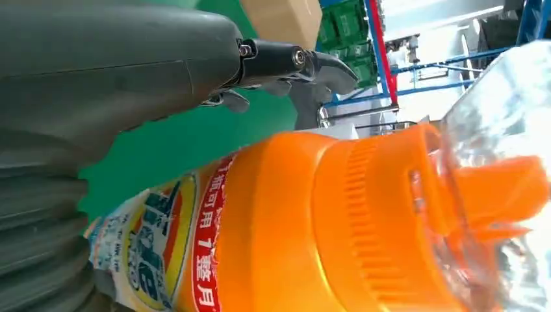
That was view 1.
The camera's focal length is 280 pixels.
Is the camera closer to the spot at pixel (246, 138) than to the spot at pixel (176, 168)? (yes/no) no
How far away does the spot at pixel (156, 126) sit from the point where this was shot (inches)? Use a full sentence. The distance between the lens and the spot at pixel (156, 126) is 15.3 inches.
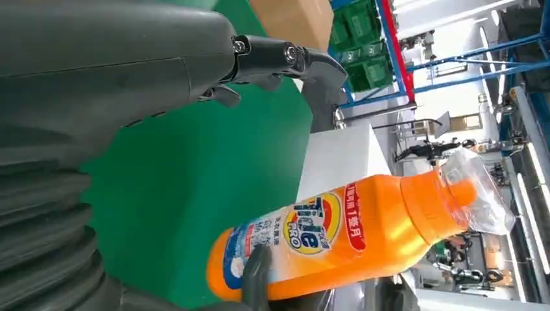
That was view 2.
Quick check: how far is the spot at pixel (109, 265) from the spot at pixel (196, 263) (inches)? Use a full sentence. The vector from the spot at pixel (109, 265) to the spot at pixel (196, 263) has a length of 5.1 inches.
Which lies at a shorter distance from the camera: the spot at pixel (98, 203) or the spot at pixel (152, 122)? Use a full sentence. Between the spot at pixel (98, 203) and the spot at pixel (152, 122), the one more in the foreground is the spot at pixel (98, 203).
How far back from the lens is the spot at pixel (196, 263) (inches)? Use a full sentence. By my estimate, the spot at pixel (196, 263) is 16.3 inches from the camera.
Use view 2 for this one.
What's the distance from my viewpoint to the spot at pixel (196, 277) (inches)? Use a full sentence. Relative to the camera, the spot at pixel (196, 277) sits at a depth of 16.2 inches.
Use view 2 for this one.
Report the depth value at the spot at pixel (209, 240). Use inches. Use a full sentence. From where the picture was taken, the spot at pixel (209, 240) is about 17.5 inches away.
